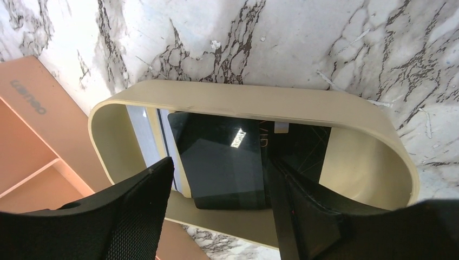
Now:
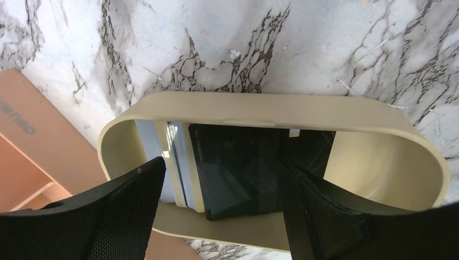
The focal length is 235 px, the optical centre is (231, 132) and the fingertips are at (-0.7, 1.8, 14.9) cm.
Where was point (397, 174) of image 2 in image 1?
[381, 176]
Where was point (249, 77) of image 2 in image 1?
[231, 68]
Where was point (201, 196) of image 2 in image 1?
[187, 182]
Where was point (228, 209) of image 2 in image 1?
[216, 199]
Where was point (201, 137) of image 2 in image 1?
[185, 124]
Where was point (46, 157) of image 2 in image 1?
[53, 136]
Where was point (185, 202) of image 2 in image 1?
[175, 186]
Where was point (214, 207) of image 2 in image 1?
[201, 195]
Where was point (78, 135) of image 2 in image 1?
[85, 117]
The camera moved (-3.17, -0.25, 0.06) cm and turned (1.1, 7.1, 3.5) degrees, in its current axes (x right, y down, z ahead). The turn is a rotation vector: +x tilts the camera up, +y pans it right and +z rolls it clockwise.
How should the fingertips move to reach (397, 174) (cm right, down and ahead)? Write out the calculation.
Same point in image 1: (381, 176)
Lens distortion: small
Without the rotation = (381, 176) rotated by (-1.1, -7.1, -3.5) degrees = (346, 170)
Disparity in x = 346 - 397 = -51 px
Pixels from centre = 346 - 231 = 115 px
Depth = (focal length * move right - pixels from centre * move ahead) / disparity = (235 * (-3.17) - 115 * 0.06) / (-51) = (-744.95 - 6.9) / (-51) = -751.85 / (-51) = 14.7 cm
Right of the camera = (x - centre x) * depth / focal length = (397 - 231) * 14.7 / 235 = 10.4 cm
Down from the camera = (y - centre y) * depth / focal length = (174 - 132) * 14.7 / 235 = 2.6 cm
Offset = (right, down, depth) - fingertips = (10.4, 2.6, 14.7) - (-0.7, 1.8, 14.9) = (11.1, 0.8, -0.2) cm
Between the fingers? no
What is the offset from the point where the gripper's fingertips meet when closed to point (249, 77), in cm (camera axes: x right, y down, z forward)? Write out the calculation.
Same point in image 1: (231, 68)
Lens distortion: small
Without the rotation = (231, 68) rotated by (-1.1, -7.1, -3.5) degrees = (198, 73)
Disparity in x = 198 - 249 = -51 px
Pixels from centre = 198 - 231 = -33 px
Depth = (focal length * move right - pixels from centre * move ahead) / disparity = (235 * (-3.17) - (-33) * 0.06) / (-51) = (-744.95 - (-1.98)) / (-51) = -742.97 / (-51) = 14.6 cm
Right of the camera = (x - centre x) * depth / focal length = (249 - 231) * 14.6 / 235 = 1.1 cm
Down from the camera = (y - centre y) * depth / focal length = (77 - 132) * 14.6 / 235 = -3.4 cm
Offset = (right, down, depth) - fingertips = (1.1, -3.4, 14.6) - (-0.7, 1.8, 14.9) = (1.8, -5.2, -0.3) cm
Between the fingers? no
